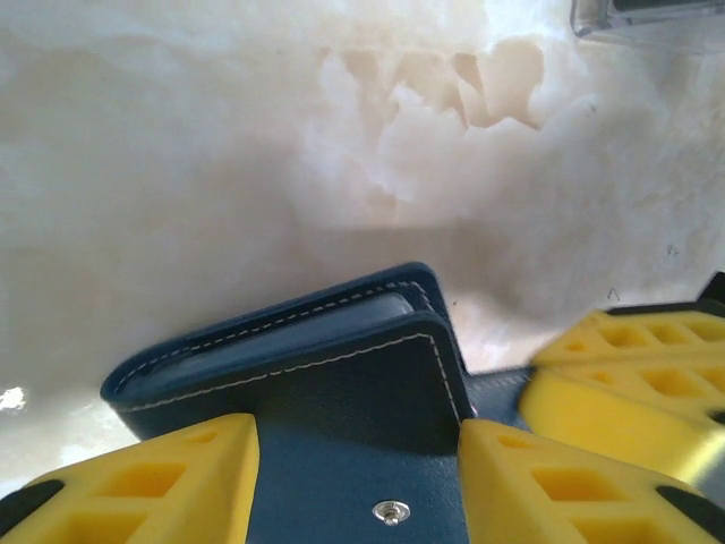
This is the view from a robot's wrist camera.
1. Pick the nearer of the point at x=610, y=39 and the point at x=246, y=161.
The point at x=246, y=161.
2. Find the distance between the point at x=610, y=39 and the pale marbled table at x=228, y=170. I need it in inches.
5.8 inches.
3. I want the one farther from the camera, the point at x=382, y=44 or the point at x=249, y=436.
The point at x=382, y=44.
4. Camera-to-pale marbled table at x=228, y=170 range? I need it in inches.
4.1 inches.
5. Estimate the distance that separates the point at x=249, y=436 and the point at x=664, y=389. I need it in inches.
3.8 inches.
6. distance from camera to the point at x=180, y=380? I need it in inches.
3.7 inches.
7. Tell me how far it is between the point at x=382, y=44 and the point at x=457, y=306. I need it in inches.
3.5 inches.
